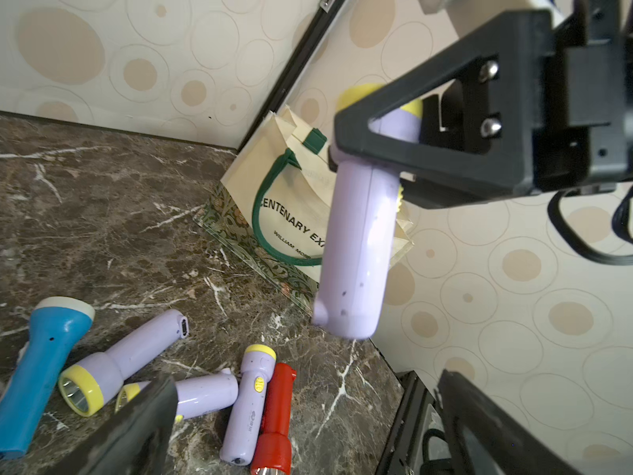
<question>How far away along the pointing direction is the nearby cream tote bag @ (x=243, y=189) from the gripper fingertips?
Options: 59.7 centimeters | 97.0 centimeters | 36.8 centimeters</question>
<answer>36.8 centimeters</answer>
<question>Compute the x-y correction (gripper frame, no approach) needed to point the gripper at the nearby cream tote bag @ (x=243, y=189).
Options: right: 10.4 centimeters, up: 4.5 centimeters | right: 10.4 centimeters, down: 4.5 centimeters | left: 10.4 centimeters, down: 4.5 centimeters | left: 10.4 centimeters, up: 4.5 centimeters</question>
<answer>left: 10.4 centimeters, down: 4.5 centimeters</answer>
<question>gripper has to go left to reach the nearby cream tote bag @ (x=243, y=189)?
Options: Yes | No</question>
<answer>Yes</answer>
